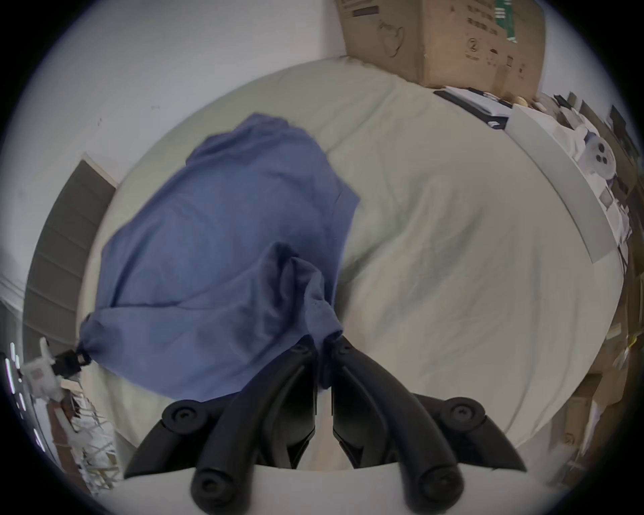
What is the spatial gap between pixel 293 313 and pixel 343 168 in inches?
6.14

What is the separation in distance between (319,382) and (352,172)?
0.617 feet

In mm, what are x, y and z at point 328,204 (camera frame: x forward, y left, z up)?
(182, -7, 52)

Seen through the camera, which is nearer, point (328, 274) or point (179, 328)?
point (328, 274)

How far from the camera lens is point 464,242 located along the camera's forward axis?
0.135 m

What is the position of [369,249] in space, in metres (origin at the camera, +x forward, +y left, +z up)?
(0.152, -0.038, 0.007)

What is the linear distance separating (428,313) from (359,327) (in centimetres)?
5.3

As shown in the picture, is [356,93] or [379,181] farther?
[356,93]

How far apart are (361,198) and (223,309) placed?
176 mm

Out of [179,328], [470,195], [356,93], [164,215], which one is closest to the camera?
[470,195]

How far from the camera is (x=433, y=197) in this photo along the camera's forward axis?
0.156m

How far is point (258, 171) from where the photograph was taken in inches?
8.86

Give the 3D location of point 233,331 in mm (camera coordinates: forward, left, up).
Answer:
(164, 85, -71)

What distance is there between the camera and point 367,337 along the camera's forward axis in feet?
0.420

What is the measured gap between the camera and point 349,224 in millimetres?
165

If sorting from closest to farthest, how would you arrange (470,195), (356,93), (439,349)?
1. (439,349)
2. (470,195)
3. (356,93)

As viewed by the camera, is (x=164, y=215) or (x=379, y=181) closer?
(x=379, y=181)

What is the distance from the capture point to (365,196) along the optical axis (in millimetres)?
172

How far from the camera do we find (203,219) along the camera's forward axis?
21.9 cm

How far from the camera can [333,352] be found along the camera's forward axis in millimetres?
83

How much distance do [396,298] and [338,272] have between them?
5.0cm

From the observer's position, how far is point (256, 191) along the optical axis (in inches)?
8.41

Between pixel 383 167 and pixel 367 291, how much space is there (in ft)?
0.430
